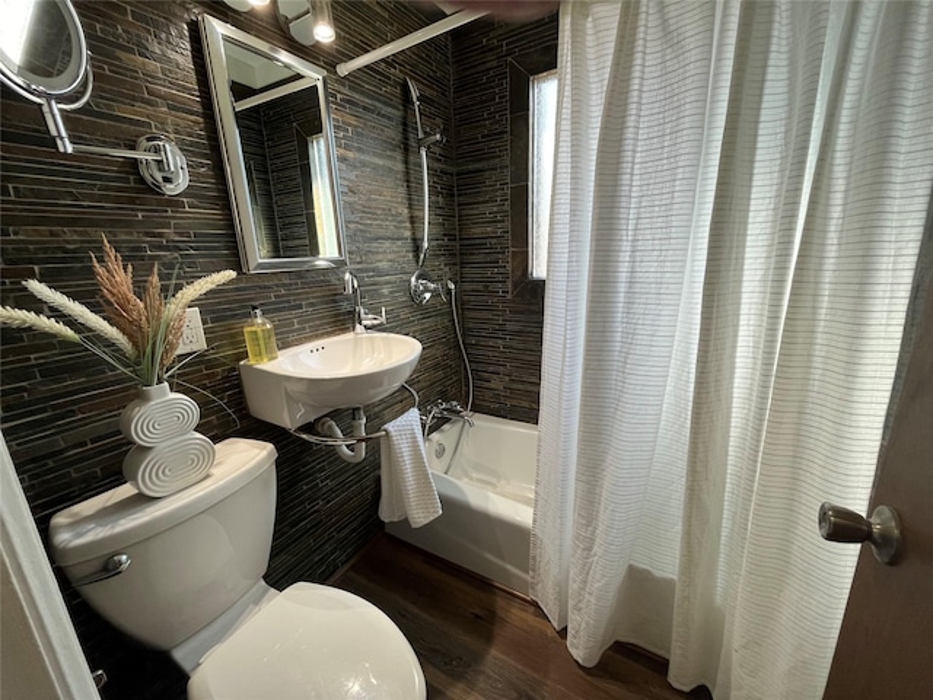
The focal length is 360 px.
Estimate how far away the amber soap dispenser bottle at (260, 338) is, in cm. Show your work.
Edges: (254, 305), (263, 363)
Actual span ≈ 17.6 cm
Apparent span = √((263 − 254)² + (363 − 305)²) = 59 px
Depth = focal length × actual span ÷ apparent span = 360 × 17.6 ÷ 59 = 107.4 cm
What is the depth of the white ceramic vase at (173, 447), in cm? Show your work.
Edges: (165, 381), (165, 497)
Actual span ≈ 24.8 cm
Apparent span = 497 − 381 = 116 px
Depth = focal length × actual span ÷ apparent span = 360 × 24.8 ÷ 116 = 77.0 cm
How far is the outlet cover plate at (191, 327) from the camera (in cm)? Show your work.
Edges: (191, 307), (191, 353)
Actual span ≈ 12.4 cm
Apparent span = 353 − 307 = 46 px
Depth = focal length × actual span ÷ apparent span = 360 × 12.4 ÷ 46 = 97.0 cm
